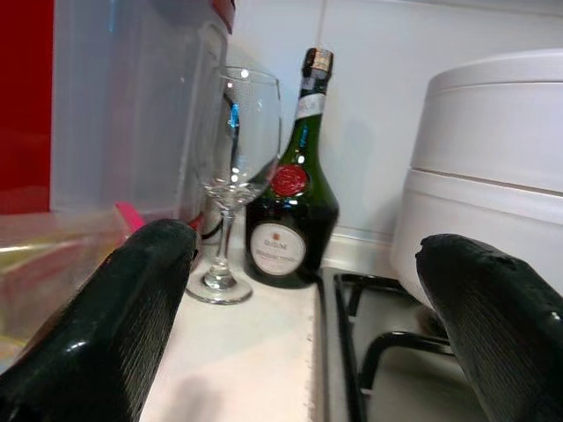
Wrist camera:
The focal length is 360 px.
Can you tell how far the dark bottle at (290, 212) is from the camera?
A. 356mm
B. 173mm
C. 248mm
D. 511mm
A
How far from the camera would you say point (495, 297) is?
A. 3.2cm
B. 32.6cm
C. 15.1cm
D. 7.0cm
D
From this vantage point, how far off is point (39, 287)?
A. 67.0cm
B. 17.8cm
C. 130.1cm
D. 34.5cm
B
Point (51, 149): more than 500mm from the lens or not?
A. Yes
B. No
B
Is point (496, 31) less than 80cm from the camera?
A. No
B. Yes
B
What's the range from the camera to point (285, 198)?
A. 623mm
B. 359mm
B
